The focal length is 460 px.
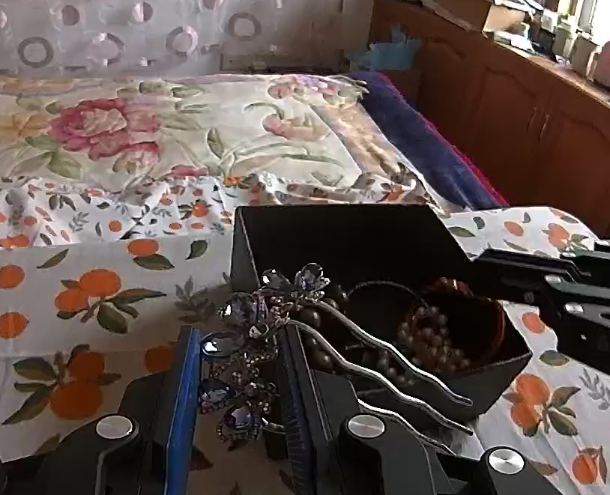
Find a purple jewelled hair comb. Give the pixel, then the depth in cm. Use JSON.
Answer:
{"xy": [252, 352], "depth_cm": 12.6}

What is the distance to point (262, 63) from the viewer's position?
6.636 feet

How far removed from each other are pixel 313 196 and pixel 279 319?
2.423ft

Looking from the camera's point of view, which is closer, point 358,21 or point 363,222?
point 363,222

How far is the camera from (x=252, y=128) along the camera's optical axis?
106.0cm

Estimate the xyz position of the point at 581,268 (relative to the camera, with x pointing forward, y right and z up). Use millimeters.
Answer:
(199, 137, -12)

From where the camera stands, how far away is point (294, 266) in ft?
0.929

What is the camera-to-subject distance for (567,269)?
0.192 metres

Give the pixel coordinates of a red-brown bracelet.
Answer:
[466,307]

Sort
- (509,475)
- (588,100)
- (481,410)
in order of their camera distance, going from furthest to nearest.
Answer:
(588,100), (481,410), (509,475)

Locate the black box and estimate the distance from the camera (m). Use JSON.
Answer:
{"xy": [316, 240], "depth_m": 0.278}

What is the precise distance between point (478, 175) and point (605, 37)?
1.079 m

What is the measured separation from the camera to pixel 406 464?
0.072m

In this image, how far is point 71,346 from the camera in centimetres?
22.7

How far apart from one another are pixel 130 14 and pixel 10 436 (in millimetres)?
1934

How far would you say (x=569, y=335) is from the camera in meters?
0.142

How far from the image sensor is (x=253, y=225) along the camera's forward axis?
0.260 meters

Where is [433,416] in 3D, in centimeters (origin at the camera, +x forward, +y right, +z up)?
(21.2, 6.5, -8.3)

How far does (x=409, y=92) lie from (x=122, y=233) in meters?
1.562

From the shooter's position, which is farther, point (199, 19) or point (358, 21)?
point (358, 21)
